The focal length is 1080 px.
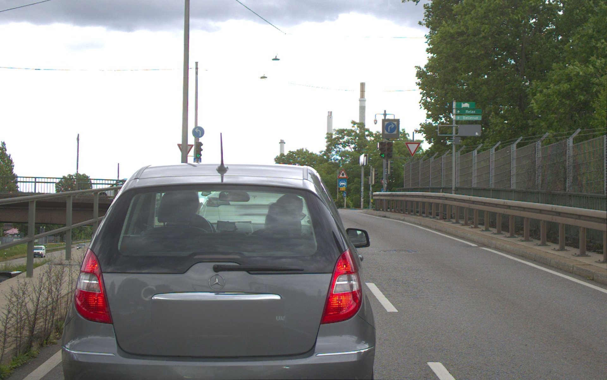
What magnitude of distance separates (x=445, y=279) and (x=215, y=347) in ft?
33.6

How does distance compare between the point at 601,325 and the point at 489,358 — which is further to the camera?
the point at 601,325

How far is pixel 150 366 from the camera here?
18.8ft

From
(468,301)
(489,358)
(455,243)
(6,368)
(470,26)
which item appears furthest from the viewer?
(470,26)

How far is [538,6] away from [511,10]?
8.19 ft

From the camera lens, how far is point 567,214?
1959 cm

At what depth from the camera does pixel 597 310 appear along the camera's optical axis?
12.4 meters

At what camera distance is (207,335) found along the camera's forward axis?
19.0 feet

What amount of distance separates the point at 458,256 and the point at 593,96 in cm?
1313

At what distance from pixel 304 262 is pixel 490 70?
31841 mm

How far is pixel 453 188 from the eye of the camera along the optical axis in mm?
35802

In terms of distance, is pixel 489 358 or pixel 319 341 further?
pixel 489 358

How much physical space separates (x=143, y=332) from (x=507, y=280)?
10620mm

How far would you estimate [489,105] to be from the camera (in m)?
39.1

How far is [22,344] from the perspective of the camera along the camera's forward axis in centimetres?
817

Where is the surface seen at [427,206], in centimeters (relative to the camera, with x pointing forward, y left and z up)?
(4122, -479, -76)

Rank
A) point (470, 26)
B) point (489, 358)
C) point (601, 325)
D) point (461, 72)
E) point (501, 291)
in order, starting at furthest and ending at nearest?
point (461, 72)
point (470, 26)
point (501, 291)
point (601, 325)
point (489, 358)

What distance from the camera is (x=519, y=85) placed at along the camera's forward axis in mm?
41136

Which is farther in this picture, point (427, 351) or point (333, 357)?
point (427, 351)

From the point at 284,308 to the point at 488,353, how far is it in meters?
4.18

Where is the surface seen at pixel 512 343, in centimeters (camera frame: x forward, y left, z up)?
(998, -195, -143)

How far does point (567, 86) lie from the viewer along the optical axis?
3150 centimetres

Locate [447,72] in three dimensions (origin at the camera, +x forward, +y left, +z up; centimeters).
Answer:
(4180, -564, 436)
